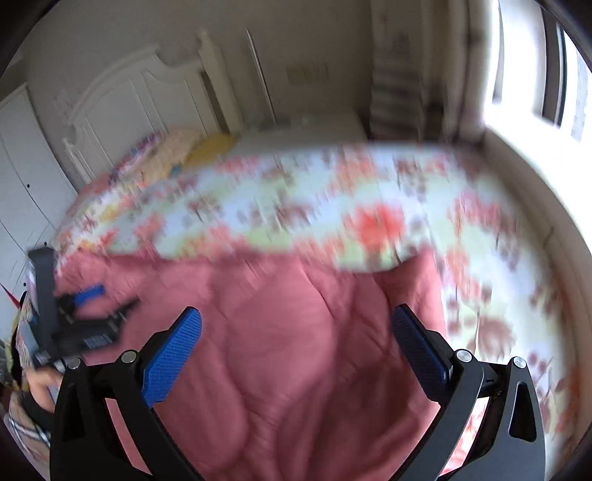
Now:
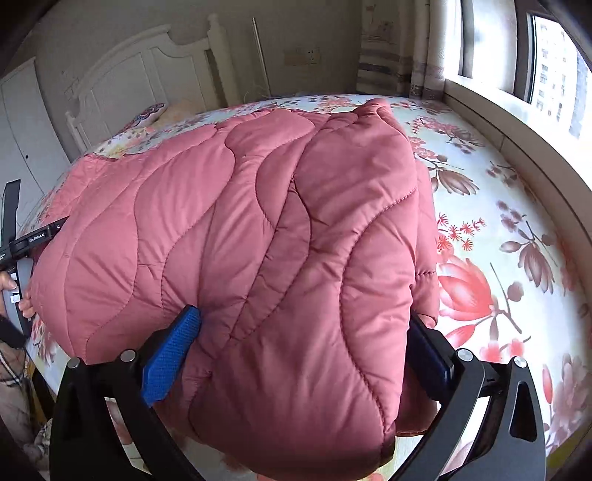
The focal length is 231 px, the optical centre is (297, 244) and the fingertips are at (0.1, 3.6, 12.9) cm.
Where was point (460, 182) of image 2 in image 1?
[499, 338]
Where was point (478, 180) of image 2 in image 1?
[518, 323]
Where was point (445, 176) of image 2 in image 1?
[486, 334]
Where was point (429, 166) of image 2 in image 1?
[470, 319]
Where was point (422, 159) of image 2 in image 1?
[464, 306]
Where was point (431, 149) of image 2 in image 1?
[475, 275]
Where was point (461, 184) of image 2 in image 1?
[500, 342]
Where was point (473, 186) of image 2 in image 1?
[510, 340]
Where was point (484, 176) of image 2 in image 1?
[525, 311]
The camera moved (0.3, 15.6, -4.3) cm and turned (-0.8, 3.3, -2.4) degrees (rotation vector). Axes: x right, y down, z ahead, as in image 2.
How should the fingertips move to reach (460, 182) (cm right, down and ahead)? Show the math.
Same point in image 1: (499, 338)
Lens distortion: too large to triangulate
Depth by eye ≈ 19.0 cm
Right of the camera ≈ 17.0 cm
Down from the camera ≈ -6.5 cm
From the fingertips = (right, down, depth) - fingertips = (17.0, -6.5, 19.0) - (0.1, 3.6, 12.9) = (16.9, -10.1, 6.1) cm
Would closing now pinch that exact spot? no
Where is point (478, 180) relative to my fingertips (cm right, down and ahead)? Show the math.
Same point in image 1: (518, 323)
Lens distortion: too large to triangulate
Depth by eye ≈ 18.9 cm
Right of the camera ≈ 20.1 cm
Down from the camera ≈ -7.1 cm
From the fingertips = (right, down, depth) - fingertips = (20.1, -7.1, 18.9) - (0.1, 3.6, 12.9) = (20.0, -10.7, 6.0) cm
Would closing now pinch that exact spot? no
